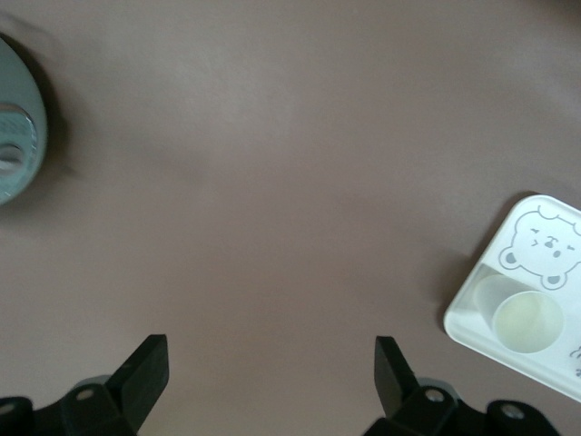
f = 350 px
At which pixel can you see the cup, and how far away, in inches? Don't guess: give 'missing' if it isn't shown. column 524, row 320, 15 inches
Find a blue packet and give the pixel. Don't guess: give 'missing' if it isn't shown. missing
